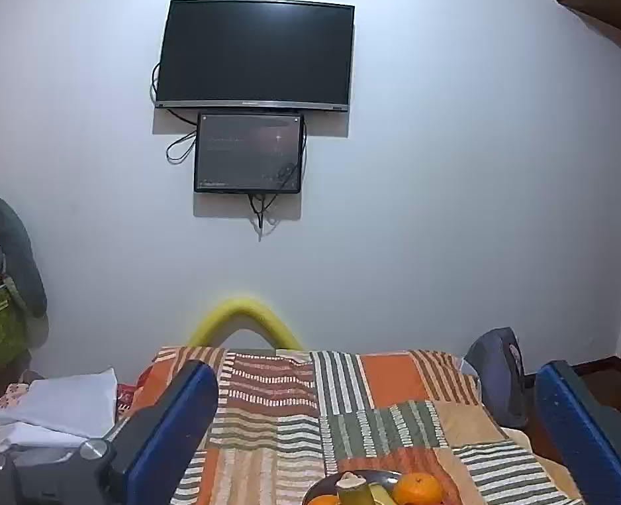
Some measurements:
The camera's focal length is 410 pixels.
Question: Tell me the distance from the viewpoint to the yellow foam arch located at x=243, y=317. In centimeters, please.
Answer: About 157.2 centimeters.

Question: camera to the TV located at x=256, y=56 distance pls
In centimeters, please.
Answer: About 137.5 centimeters.

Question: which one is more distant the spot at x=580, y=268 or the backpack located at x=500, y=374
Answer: The spot at x=580, y=268.

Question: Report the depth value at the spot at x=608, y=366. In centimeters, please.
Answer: About 187.0 centimeters.

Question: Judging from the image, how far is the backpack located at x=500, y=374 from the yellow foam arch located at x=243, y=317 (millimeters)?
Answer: About 1066 millimeters.

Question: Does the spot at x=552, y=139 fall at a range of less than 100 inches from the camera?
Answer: Yes.

